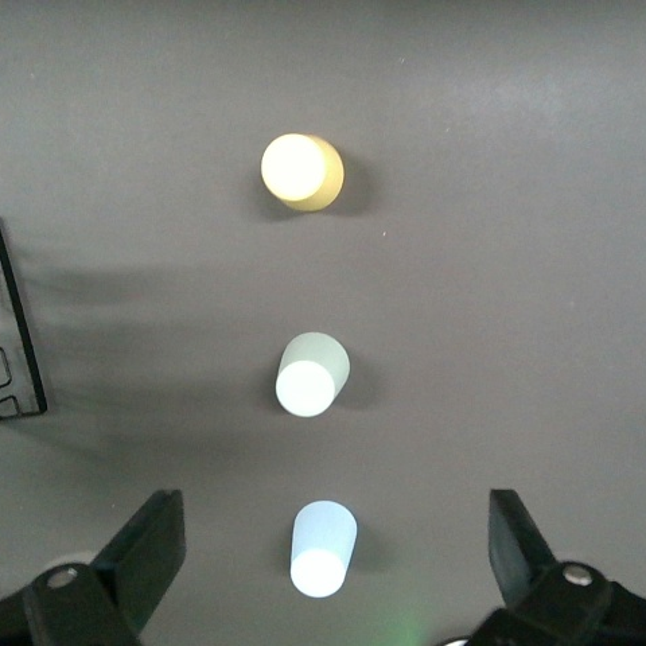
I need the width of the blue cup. approx. 66mm
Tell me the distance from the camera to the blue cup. approx. 538mm
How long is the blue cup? approx. 106mm
